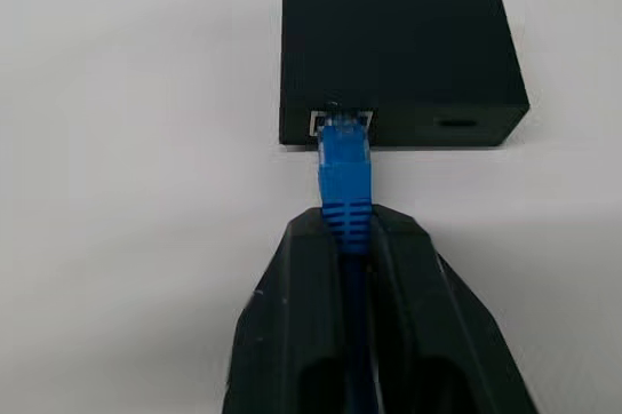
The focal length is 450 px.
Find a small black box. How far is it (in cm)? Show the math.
Location: (403, 44)
Edges: (281, 53), (516, 57)
Span in the image = √((516 - 281)² + (57 - 53)²) = 235 px
Physical span ≈ 5.4 cm
Distance = focal length × physical span / span in the image = 450 × 5.4 / 235 = 10.3 cm
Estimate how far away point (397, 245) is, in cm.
7.2
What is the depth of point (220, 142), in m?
0.11
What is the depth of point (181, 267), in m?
0.10
